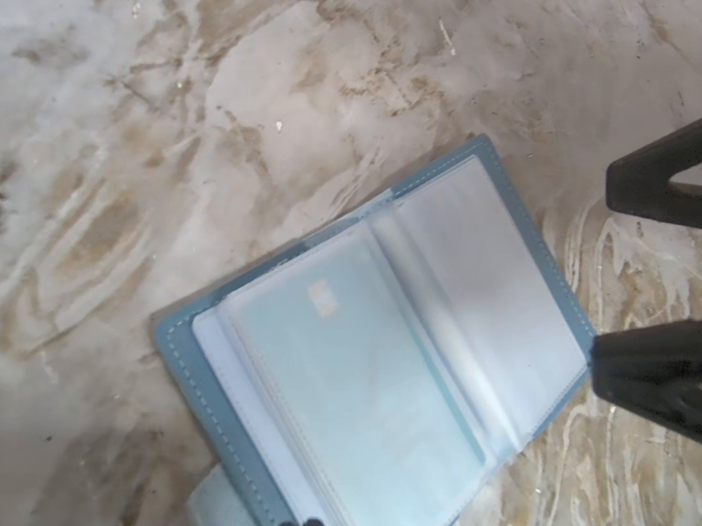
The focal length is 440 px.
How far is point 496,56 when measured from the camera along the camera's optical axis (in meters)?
0.244

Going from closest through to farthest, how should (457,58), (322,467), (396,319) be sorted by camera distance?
(322,467), (396,319), (457,58)

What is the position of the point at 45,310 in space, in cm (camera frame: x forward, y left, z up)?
(10.8, 8.2, -1.2)

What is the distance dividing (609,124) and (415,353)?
20.5 cm

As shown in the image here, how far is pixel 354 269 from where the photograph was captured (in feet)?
0.485

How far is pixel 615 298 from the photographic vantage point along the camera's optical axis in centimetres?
23.5

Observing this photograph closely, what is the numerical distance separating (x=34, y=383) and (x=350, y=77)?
0.504ft

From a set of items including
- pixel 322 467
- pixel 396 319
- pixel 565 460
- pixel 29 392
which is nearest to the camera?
pixel 29 392

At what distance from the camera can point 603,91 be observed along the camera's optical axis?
287 millimetres

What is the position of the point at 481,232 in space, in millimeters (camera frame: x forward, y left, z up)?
(182, -50, 10)

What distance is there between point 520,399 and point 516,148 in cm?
11.7

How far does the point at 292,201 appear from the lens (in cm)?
15.7

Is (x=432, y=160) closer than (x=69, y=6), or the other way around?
(x=69, y=6)

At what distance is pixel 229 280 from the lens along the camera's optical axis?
0.136 meters

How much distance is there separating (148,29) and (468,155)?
0.127 metres

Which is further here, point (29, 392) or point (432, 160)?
point (432, 160)

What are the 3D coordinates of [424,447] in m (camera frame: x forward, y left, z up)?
(0.143, -0.023, -0.057)

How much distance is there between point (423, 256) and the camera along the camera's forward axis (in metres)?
0.166

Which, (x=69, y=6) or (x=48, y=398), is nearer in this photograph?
(x=48, y=398)

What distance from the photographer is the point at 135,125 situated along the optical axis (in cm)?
13.6

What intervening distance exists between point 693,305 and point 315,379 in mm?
244

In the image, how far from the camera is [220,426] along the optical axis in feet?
0.382

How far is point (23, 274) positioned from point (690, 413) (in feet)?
0.517
